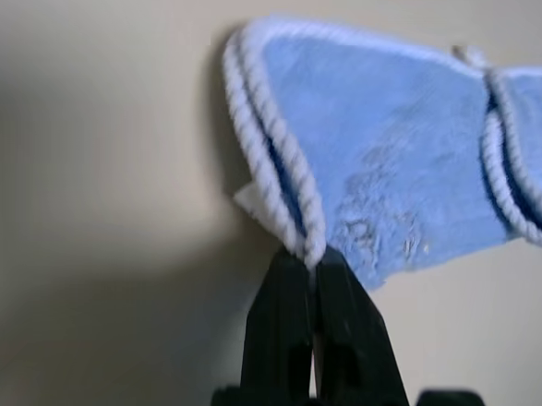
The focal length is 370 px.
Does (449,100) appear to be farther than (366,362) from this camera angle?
Yes

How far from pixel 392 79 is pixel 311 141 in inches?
2.09

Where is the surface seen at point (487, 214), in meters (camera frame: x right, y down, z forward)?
(0.106, 0.006, 0.178)

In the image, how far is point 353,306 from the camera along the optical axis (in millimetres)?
84

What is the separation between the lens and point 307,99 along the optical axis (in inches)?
5.21

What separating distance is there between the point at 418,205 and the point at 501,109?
7.9 cm

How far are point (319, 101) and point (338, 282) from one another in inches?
2.85

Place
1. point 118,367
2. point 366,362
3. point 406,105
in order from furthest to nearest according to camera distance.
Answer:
point 406,105
point 118,367
point 366,362

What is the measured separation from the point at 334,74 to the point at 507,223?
0.122 metres

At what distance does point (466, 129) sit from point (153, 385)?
0.174 metres

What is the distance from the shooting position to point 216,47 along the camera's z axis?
0.139 m

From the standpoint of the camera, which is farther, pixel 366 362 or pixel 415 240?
pixel 415 240

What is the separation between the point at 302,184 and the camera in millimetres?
109

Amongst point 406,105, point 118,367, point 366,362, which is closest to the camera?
point 366,362

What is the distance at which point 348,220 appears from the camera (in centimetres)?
13.2

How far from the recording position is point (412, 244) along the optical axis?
0.491 ft

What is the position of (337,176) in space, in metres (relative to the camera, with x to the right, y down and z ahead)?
(0.024, -0.010, 0.134)

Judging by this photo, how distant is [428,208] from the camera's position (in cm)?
15.8

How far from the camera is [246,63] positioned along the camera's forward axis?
0.382 ft

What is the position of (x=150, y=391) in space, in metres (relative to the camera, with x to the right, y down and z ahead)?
(-0.039, 0.062, 0.117)

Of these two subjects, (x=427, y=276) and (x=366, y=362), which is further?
(x=427, y=276)

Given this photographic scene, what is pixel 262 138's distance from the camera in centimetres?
11.4

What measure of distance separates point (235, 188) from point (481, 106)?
134 millimetres
